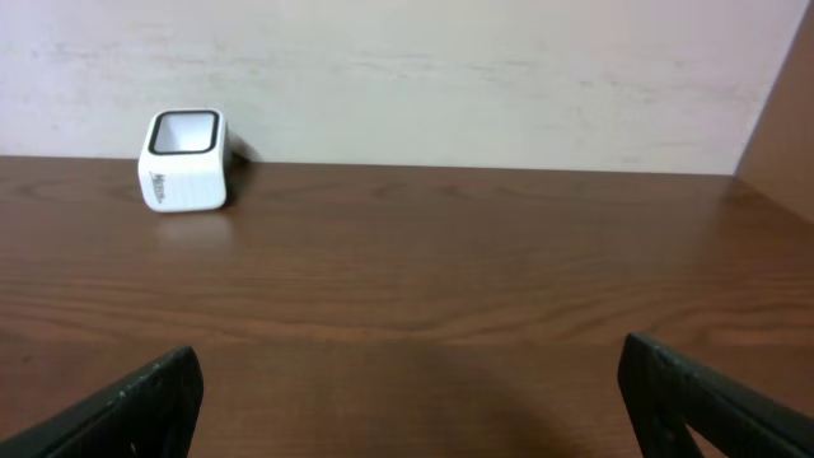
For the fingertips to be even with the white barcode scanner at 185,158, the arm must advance 36.8 cm.
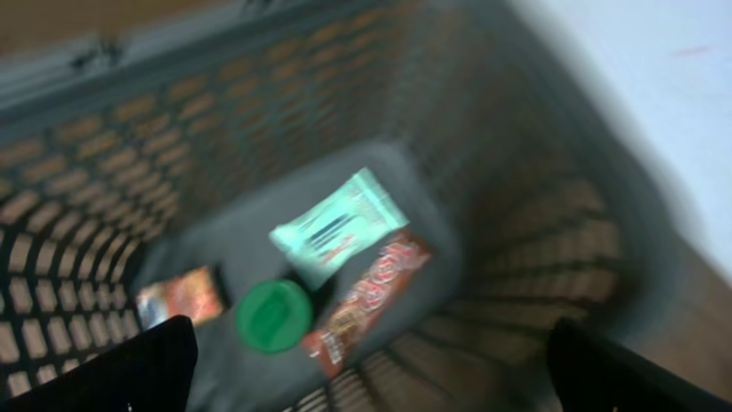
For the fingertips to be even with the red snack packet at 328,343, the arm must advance 22.4 cm.
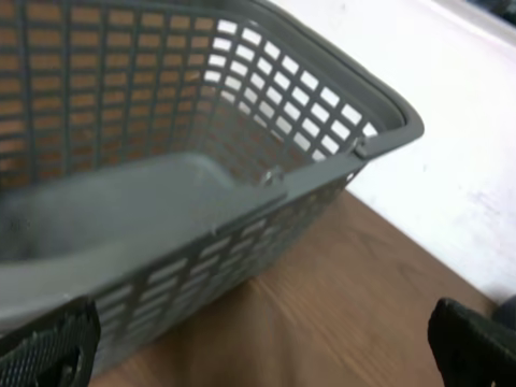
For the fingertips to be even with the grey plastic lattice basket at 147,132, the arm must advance 39.5 cm.
